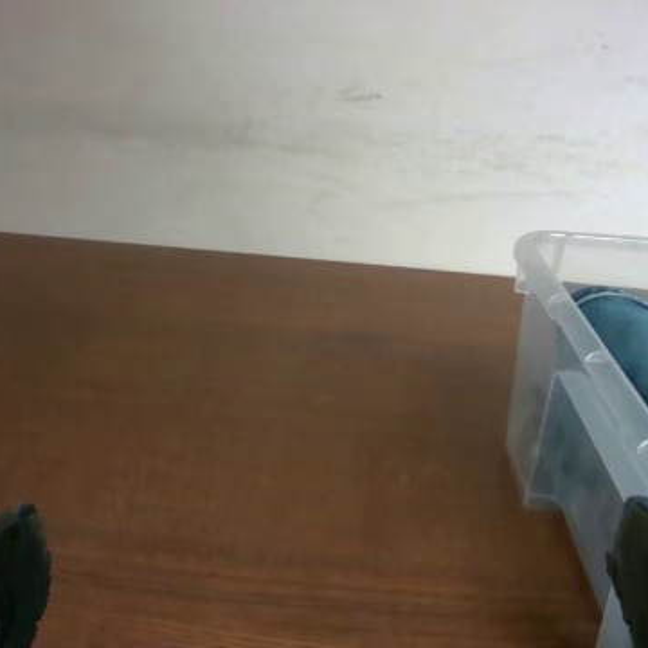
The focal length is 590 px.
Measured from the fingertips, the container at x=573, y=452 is 243 millimetres away.
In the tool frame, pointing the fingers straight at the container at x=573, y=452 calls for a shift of 123 millimetres to the right and 120 millimetres down.
